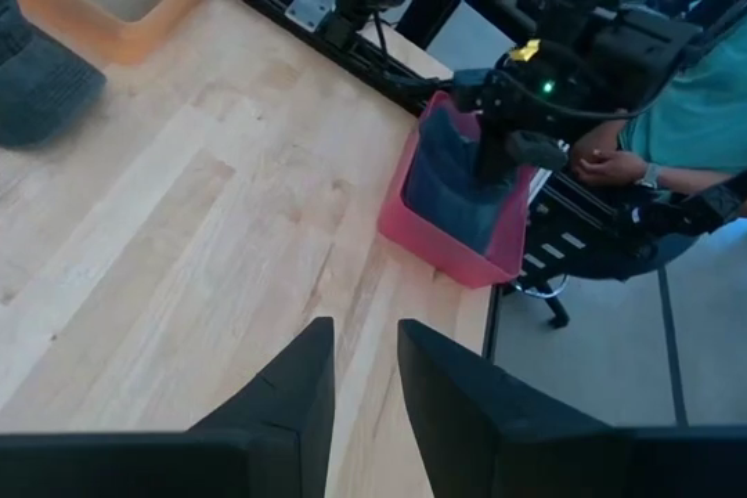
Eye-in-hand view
[request] fingers to the stitched brim how far
[reply] 44.9 cm
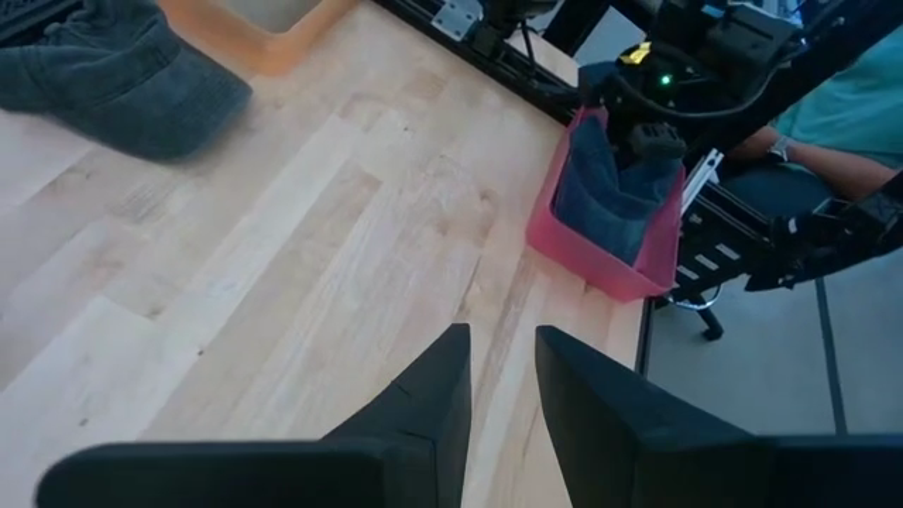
[request] fingers to the stitched brim how far
[reply] 44.4 cm
